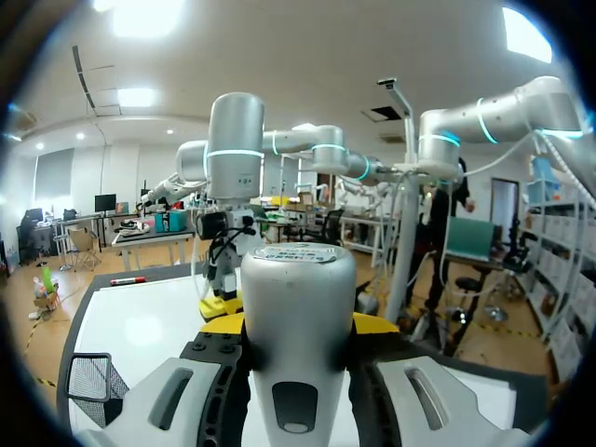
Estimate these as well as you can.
The camera's distance to the probe located at [298, 326] comes out to 0.06 m.
The camera's distance to pixel [314, 199] comes out to 4.51 m.
The camera's distance to pixel [322, 102] comes out to 2.69 m.
The camera's distance to pixel [453, 140] comes out to 0.37 m.
The camera's distance to pixel [400, 241] comes out to 0.95 m.
